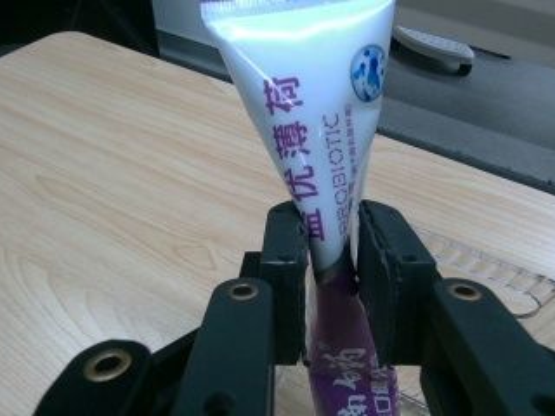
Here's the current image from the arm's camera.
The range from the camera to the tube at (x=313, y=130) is 7.8cm.
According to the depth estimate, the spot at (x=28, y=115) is 32.8cm from the camera.
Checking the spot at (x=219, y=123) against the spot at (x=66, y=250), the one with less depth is the spot at (x=66, y=250).
